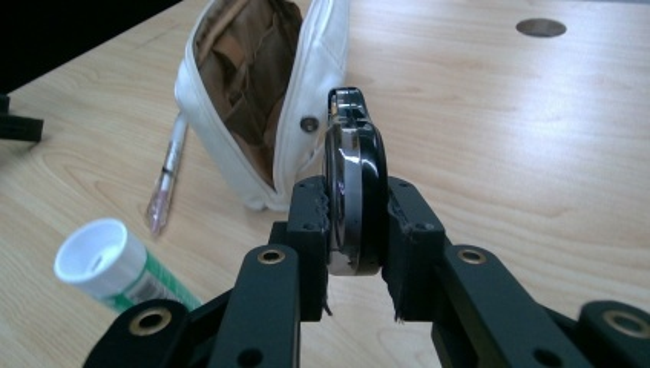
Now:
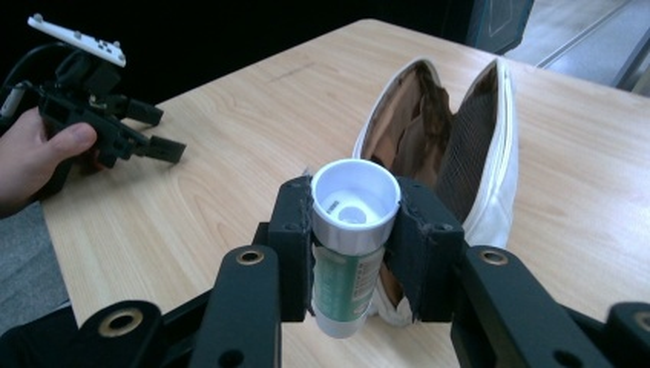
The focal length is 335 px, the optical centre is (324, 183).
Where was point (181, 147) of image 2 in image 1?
[38, 123]
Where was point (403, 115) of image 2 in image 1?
[254, 27]
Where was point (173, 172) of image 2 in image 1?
[36, 151]
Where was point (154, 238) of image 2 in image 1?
[20, 215]
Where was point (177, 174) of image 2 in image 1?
[40, 152]
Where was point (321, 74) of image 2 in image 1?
[188, 32]
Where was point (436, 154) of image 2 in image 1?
hidden
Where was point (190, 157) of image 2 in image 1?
[54, 133]
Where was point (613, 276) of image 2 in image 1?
[462, 124]
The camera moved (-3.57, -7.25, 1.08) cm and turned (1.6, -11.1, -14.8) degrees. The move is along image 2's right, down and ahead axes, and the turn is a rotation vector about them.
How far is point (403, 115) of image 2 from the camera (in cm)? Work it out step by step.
Same point in image 1: (254, 27)
Lens distortion: small
Without the rotation = (254, 27) rotated by (-1.6, 11.1, 14.8) degrees = (359, 35)
Parallax in y = 35 - 115 = -80 px
Pixels from centre = 35 - 183 = -148 px
Depth = (focal length × move down - pixels from centre × move ahead) / parallax = (335 × (-7.25) - (-148) × 1.08) / (-80) = (-2428.75 - (-159.84)) / (-80) = -2268.91 / (-80) = 28.4 cm
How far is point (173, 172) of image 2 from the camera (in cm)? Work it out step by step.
Same point in image 1: (36, 151)
Lens distortion: small
Without the rotation = (36, 151) rotated by (-1.6, 11.1, 14.8) degrees = (148, 108)
Parallax in y = 108 - 172 = -64 px
Pixels from centre = 108 - 183 = -75 px
Depth = (focal length × move down - pixels from centre × move ahead) / parallax = (335 × (-7.25) - (-75) × 1.08) / (-64) = (-2428.75 - (-81)) / (-64) = -2347.75 / (-64) = 36.7 cm
